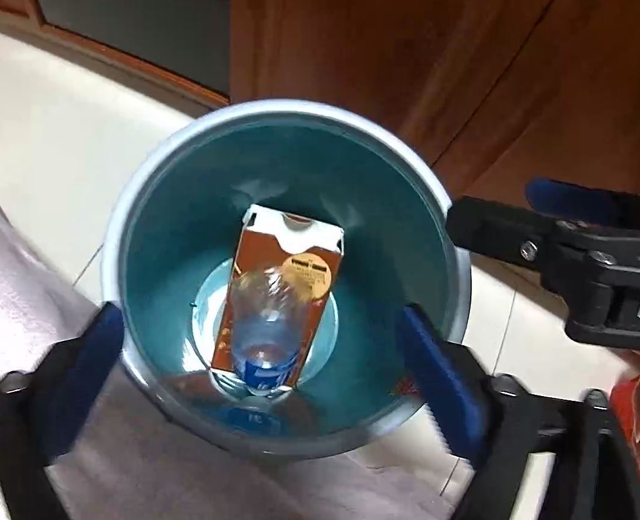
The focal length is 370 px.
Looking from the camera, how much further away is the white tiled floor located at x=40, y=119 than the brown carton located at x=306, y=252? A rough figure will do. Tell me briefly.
Just about 28 centimeters.

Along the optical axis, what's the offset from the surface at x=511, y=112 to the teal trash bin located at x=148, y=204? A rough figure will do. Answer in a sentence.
Depth difference is -18 centimeters.

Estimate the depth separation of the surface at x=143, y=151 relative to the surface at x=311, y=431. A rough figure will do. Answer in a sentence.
It's 47 centimeters farther away.

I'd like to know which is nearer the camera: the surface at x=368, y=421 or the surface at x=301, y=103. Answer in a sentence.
The surface at x=368, y=421 is nearer the lens.

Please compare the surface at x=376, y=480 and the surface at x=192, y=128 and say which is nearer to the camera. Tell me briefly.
The surface at x=192, y=128.

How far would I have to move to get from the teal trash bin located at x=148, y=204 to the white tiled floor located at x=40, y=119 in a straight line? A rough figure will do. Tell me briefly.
Close to 74 centimeters.

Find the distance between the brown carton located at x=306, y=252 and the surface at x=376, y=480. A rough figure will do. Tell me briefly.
Just about 22 centimeters.

